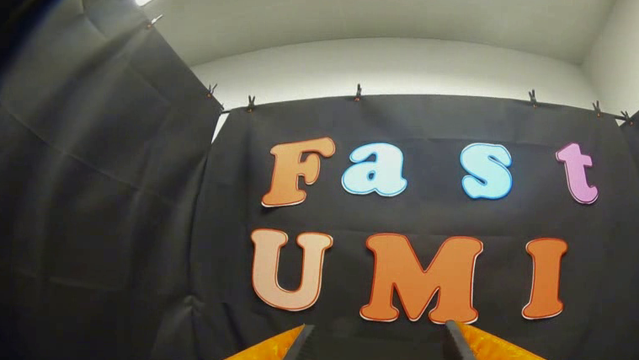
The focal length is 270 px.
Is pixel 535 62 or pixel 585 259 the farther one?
pixel 535 62

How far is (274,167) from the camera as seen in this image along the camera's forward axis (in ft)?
3.652

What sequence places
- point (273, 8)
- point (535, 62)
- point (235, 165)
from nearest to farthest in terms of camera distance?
point (235, 165), point (535, 62), point (273, 8)

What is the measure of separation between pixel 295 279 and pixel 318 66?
2019 millimetres

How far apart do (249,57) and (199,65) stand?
83.3 centimetres

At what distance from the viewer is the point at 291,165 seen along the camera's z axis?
1087 mm

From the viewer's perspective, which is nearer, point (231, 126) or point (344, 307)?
point (344, 307)

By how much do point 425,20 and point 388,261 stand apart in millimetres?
2364

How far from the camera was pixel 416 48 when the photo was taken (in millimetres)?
2051

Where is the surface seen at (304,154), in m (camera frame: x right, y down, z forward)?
(-0.064, -0.117, 1.098)

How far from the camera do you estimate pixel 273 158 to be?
114.4 cm

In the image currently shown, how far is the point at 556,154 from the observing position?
0.698 metres

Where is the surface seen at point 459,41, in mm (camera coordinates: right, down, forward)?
(1221, -1541, 1994)

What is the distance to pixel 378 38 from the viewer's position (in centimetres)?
225.8

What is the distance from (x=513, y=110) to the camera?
0.857 metres

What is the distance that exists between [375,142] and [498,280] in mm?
706

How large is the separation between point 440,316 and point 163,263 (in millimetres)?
982

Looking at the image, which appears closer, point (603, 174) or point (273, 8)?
point (603, 174)

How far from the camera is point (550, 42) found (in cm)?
151.1

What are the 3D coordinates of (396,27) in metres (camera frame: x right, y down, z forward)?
(0.631, -1.654, 2.090)

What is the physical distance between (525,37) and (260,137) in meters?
2.514

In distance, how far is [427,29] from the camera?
2.007m

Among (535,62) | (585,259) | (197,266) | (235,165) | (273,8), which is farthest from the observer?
(273,8)
